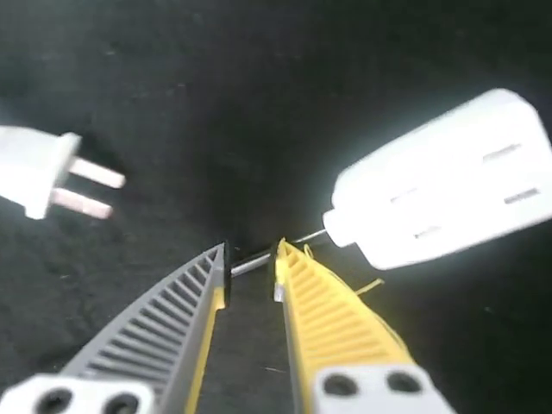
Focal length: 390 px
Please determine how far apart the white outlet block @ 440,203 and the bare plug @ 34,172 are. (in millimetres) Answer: Looks like 103 millimetres.
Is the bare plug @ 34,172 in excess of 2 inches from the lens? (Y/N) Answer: Y
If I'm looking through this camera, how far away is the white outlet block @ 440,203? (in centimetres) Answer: About 10 centimetres.
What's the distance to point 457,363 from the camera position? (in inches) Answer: Roughly 5 inches from the viewpoint.
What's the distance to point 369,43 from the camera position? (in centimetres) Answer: 11 centimetres.
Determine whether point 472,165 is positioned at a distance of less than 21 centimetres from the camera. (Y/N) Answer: Y
